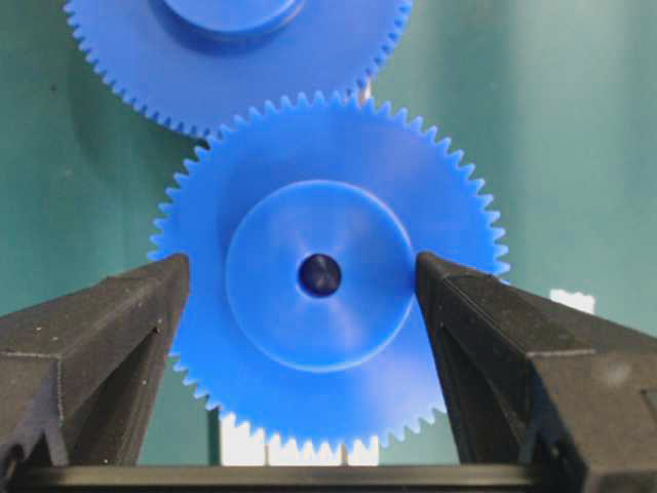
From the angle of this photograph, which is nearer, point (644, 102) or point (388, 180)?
point (388, 180)

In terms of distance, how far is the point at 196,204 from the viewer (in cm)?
17.4

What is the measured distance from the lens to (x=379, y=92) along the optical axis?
10.00 inches

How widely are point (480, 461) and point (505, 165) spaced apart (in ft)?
0.478

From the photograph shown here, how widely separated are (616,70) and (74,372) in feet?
0.741

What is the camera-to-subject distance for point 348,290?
0.548 ft

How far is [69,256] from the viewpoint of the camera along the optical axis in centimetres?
25.8

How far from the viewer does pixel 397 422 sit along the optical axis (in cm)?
17.5

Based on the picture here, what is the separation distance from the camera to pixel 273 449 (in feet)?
0.775

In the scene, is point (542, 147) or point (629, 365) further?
point (542, 147)

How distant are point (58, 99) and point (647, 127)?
23.2 centimetres

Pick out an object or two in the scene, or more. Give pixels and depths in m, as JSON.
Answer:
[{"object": "hub", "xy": [320, 271], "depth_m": 0.166}]

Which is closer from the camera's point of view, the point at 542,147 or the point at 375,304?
the point at 375,304

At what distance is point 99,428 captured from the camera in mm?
126

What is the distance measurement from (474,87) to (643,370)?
0.176m

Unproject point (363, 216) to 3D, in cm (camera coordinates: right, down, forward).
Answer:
(1.2, -0.7, 16.6)

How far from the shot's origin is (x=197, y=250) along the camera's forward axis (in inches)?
6.86

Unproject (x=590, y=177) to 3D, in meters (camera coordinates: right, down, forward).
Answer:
(0.102, -0.024, 0.241)
